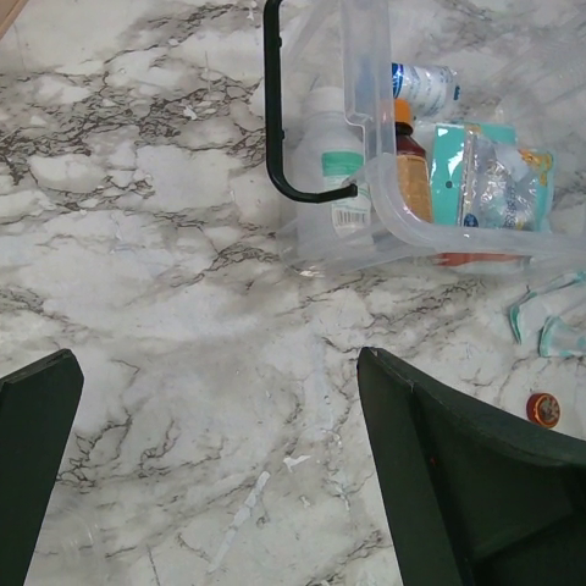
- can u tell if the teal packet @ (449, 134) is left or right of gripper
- right
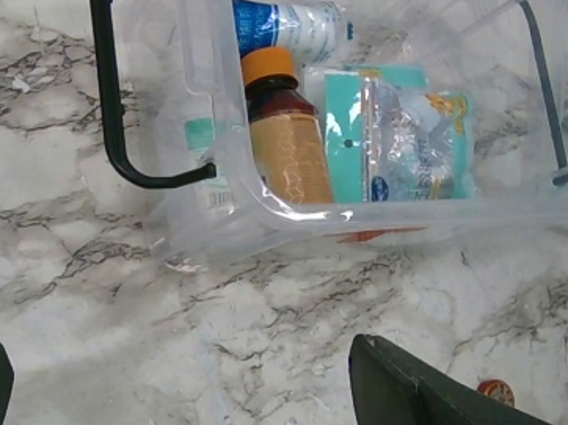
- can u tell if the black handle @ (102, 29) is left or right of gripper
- left
